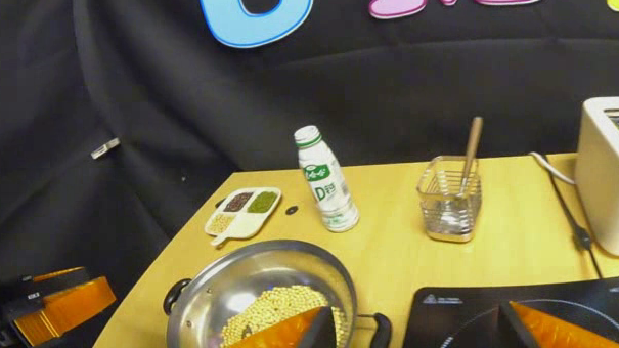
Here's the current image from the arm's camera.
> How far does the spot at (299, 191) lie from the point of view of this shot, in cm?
73.4
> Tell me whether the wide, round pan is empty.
No, it has pale yellow round pieces in it.
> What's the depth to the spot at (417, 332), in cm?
29.5
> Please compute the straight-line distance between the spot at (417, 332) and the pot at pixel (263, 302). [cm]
23.9
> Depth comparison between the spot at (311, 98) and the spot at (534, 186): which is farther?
spot at (311, 98)
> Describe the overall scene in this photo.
A light wooden-looking table stands in front of a black cloth backdrop with colorful shapes along its top edge. On the table are a metal pan of pale yellow round pieces, a white and green bottle, a small divided dish, a wire basket holding a utensil and a black cooktop. Orange gripper parts show along the bottom of the view.
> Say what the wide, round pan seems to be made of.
Shiny metal
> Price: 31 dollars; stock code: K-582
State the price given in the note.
The price given is 31 dollars.
